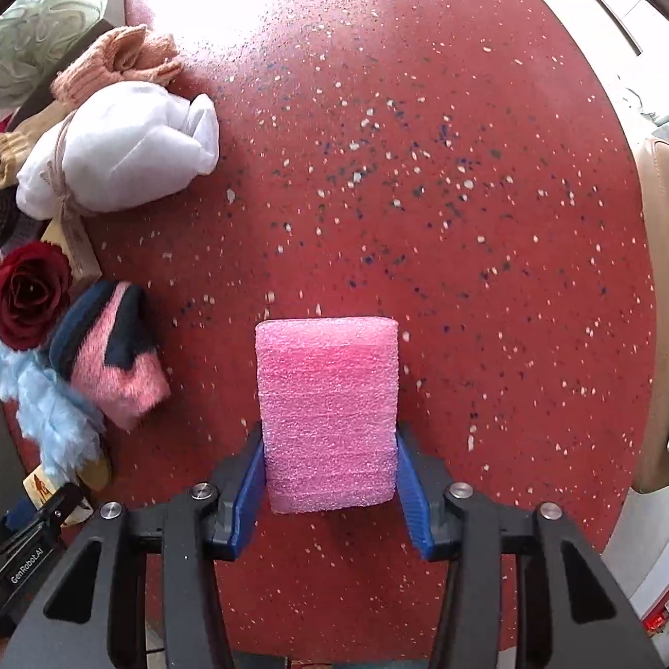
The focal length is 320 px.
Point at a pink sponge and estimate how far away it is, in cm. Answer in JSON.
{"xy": [328, 374], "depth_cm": 9.9}
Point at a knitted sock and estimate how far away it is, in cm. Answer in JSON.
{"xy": [113, 365], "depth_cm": 10.4}
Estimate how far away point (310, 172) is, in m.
0.12
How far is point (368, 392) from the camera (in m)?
0.10
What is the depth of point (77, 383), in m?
0.11
